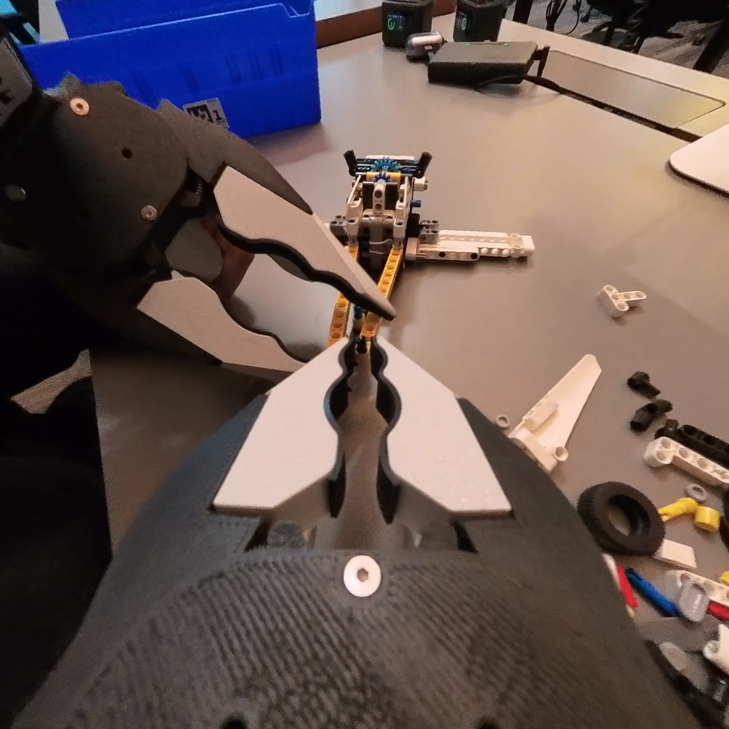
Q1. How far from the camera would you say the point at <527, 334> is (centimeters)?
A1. 20.7 centimeters

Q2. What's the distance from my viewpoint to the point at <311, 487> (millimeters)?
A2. 68 millimeters

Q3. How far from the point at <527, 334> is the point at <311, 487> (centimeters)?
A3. 19.1 centimeters

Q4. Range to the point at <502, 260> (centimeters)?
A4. 24.5 centimeters

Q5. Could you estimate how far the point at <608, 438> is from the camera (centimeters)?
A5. 16.8 centimeters

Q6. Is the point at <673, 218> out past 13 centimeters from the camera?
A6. Yes

